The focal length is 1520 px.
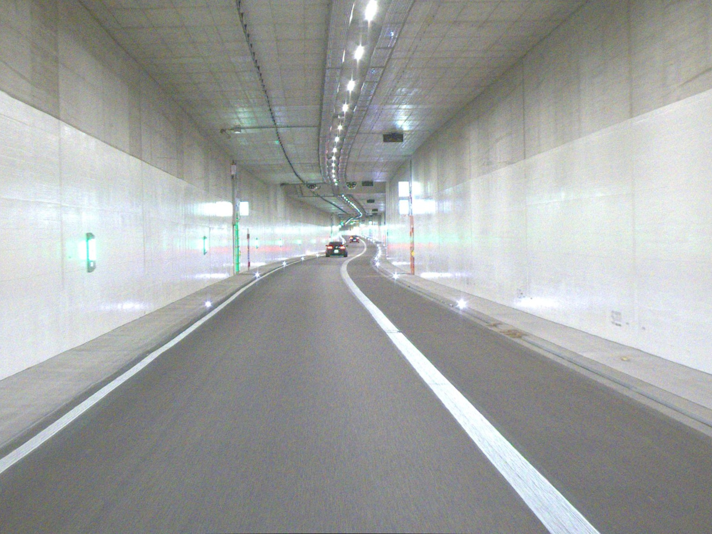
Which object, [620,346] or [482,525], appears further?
[620,346]

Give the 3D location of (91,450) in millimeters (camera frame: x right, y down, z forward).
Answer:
(-1871, 1291, 10759)

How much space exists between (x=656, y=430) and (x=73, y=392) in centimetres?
552

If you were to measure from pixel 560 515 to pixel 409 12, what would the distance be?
15351 millimetres

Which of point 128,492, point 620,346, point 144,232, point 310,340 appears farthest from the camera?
point 144,232

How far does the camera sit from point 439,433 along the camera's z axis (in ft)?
39.1

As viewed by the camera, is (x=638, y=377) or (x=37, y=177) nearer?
(x=638, y=377)

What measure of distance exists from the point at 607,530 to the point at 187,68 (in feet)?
79.2

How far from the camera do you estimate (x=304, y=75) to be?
33.0 metres

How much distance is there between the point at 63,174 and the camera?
1894 centimetres

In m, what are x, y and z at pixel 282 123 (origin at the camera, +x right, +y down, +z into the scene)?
(-2.25, -4.37, 46.71)

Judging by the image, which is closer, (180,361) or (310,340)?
(180,361)

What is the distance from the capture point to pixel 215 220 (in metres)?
45.7

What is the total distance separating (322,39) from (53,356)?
35.0ft

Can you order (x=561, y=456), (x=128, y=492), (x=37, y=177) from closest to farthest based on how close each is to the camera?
1. (x=128, y=492)
2. (x=561, y=456)
3. (x=37, y=177)

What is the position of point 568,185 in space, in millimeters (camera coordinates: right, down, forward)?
(3679, -1391, 26416)

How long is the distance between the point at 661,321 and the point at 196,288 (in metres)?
21.0

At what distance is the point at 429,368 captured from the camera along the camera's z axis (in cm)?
1762

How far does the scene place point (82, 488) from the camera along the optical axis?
907 centimetres

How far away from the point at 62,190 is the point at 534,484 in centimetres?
1106

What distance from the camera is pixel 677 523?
8.20 m

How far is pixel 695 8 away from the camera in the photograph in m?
17.3

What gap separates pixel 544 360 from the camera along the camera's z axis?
742 inches
